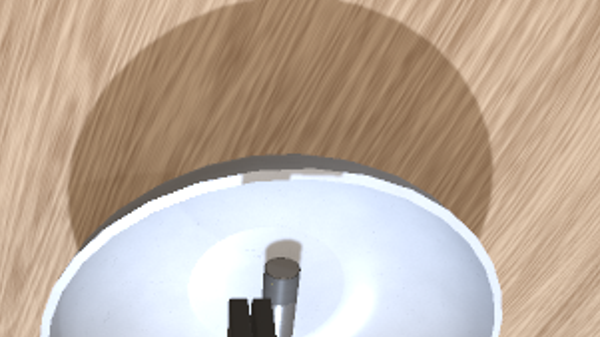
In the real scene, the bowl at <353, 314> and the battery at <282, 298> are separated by 4 centimetres, point to point.
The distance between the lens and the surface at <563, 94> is 19 centimetres.
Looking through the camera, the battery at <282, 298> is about 19 centimetres away.
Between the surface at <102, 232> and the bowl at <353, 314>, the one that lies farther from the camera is the bowl at <353, 314>.
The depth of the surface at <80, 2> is 15 centimetres.
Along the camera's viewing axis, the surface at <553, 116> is 19 centimetres out.
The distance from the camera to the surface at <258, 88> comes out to 17 centimetres.
